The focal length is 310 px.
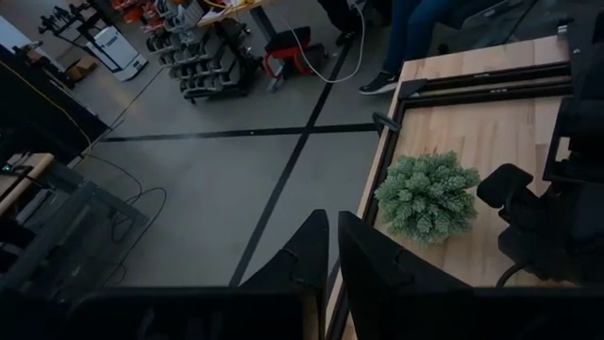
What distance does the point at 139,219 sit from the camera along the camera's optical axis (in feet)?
8.222

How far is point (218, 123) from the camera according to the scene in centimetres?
301.0

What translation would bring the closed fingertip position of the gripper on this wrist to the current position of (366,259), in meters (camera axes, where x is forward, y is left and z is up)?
(-0.037, -0.005, -0.001)

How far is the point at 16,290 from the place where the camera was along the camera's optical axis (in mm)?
1797

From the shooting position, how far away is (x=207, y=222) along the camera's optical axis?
2152mm

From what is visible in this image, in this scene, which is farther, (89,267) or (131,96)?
(131,96)

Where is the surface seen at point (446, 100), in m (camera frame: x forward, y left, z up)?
(0.675, -0.316, 0.161)

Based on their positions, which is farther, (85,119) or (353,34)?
(85,119)

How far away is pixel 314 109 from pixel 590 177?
2234mm

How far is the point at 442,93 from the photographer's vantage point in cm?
69.3

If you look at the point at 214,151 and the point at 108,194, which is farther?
the point at 214,151

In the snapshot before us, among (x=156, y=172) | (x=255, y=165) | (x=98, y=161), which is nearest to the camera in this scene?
(x=255, y=165)

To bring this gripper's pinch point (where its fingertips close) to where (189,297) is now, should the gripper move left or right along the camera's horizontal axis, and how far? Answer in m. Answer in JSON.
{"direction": "left", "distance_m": 0.023}

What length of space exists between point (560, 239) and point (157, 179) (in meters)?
3.025

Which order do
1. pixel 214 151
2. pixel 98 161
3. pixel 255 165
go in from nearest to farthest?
pixel 255 165 → pixel 214 151 → pixel 98 161

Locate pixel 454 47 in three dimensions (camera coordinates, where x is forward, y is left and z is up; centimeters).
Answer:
(189.2, -93.7, 78.3)

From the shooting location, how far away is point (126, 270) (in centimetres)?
219.7

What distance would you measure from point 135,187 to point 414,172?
3053 millimetres

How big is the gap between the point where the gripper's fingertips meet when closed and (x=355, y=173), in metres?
1.735

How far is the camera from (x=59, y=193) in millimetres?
2283

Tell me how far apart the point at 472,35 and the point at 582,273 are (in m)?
2.028

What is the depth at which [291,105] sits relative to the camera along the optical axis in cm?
261.5

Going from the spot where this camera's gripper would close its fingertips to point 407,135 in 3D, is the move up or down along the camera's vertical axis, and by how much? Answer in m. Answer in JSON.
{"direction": "up", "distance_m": 0.103}

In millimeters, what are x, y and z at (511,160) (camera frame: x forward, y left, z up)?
(536, -366, 23)

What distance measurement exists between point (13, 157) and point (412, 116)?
2.563m

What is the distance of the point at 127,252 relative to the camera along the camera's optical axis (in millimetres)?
2333

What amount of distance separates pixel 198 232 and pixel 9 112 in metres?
2.909
